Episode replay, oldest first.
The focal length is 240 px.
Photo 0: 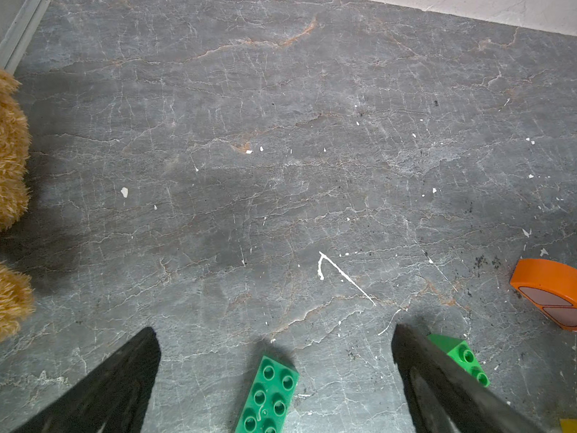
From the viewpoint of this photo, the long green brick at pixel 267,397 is 18.7 cm away.
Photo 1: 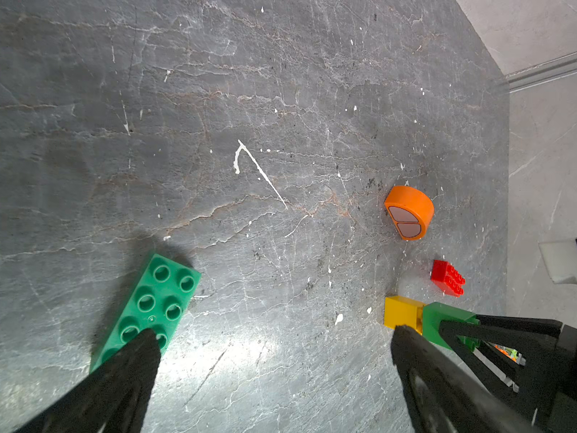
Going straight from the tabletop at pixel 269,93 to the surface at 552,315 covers 81.6 cm.
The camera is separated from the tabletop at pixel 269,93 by 20.5 cm.
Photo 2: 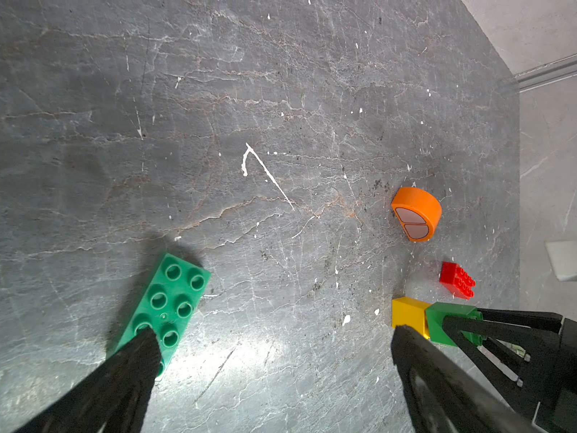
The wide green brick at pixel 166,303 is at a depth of 13.9 cm.
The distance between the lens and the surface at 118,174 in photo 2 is 14.4 cm.
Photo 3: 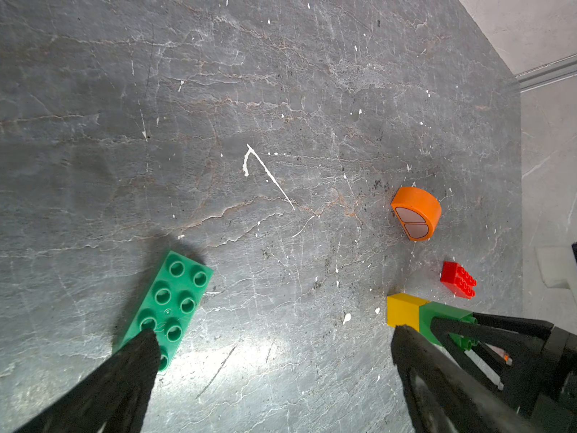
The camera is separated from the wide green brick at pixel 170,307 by 14.8 cm.
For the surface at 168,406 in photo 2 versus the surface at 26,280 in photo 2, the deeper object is the surface at 168,406 in photo 2.
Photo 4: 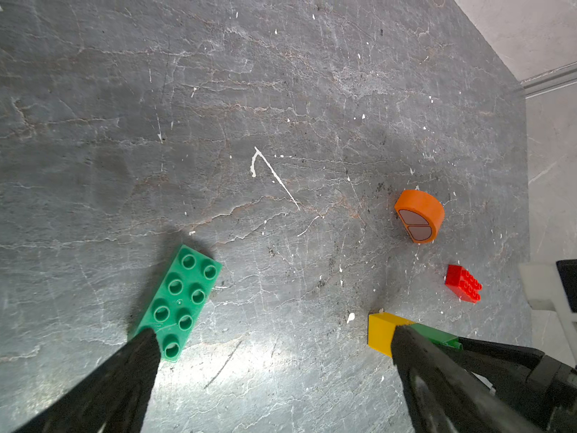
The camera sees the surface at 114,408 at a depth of 7.0 cm.
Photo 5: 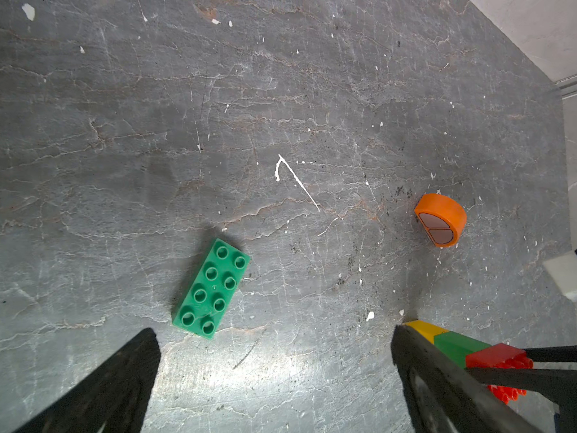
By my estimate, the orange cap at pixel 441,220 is 31.0 cm from the camera.
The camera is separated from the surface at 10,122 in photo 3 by 11.9 cm.
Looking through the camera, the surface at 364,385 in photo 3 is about 28.0 cm away.
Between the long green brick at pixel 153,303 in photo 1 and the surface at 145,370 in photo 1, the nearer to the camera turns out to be the surface at 145,370 in photo 1.
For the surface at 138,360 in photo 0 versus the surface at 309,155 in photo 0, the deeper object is the surface at 309,155 in photo 0.
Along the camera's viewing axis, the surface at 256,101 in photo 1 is 19.7 cm out.
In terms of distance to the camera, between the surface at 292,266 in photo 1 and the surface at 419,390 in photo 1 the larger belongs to the surface at 292,266 in photo 1.
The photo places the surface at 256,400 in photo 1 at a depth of 20.1 cm.
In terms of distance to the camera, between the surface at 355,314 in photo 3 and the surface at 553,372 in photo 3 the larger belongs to the surface at 355,314 in photo 3.
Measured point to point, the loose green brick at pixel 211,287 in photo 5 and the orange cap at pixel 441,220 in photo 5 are 28.2 cm apart.
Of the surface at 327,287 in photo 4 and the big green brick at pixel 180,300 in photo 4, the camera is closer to the big green brick at pixel 180,300 in photo 4.
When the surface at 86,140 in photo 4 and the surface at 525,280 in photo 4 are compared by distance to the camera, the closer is the surface at 86,140 in photo 4.
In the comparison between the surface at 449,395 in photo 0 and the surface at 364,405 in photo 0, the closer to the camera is the surface at 449,395 in photo 0.
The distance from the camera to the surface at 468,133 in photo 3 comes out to 45.5 cm.
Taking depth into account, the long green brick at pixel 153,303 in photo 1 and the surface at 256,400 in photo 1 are 12.6 cm apart.
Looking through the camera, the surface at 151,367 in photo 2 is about 8.9 cm away.
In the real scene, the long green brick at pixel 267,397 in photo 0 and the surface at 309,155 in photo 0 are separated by 21.4 cm, point to point.
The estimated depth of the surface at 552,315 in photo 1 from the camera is 60.7 cm.
